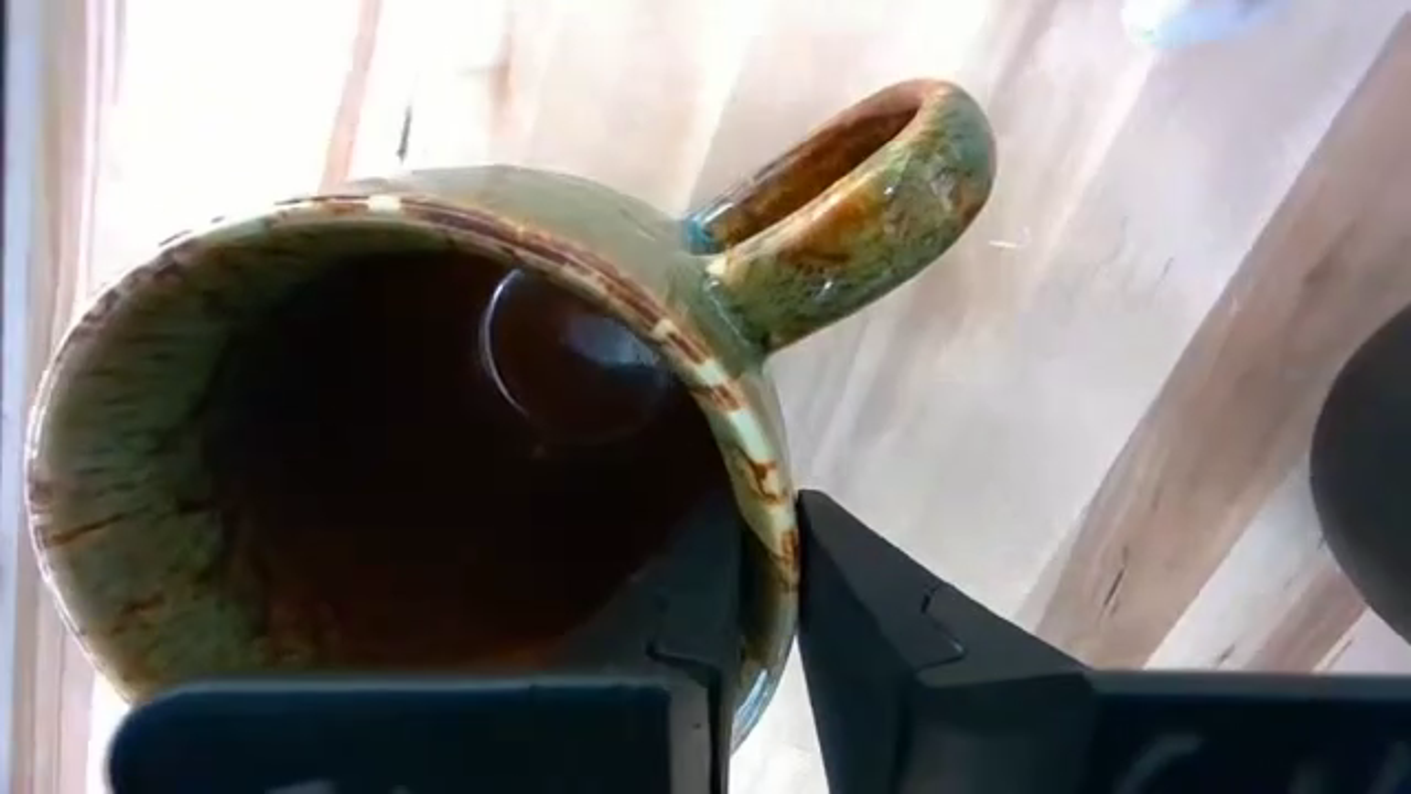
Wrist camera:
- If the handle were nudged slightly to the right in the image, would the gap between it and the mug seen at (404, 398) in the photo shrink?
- No
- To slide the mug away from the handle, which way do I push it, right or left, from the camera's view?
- Left
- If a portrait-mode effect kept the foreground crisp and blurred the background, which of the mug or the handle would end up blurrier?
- The mug
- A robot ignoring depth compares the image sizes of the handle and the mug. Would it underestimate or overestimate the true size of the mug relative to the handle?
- Underestimate
